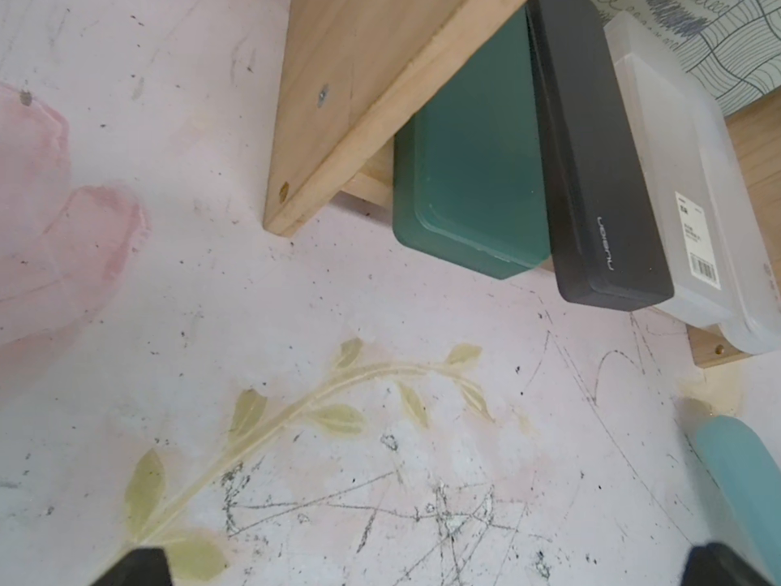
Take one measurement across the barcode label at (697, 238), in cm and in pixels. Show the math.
True span ≈ 5.3 cm
Edges: (689, 200), (706, 282)
Apparent span = sqrt((706 - 689)^2 + (282 - 200)^2) = 84 px
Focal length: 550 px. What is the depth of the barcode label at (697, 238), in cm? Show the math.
Depth = focal length * true span / apparent span = 550 * 5.3 / 84 = 34.7 cm
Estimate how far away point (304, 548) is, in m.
0.22
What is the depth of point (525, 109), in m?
0.27
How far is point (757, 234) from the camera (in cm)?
42.6
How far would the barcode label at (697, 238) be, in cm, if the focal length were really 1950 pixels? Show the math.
Depth = focal length * true span / apparent span = 1950 * 5.3 / 84 = 123.0 cm
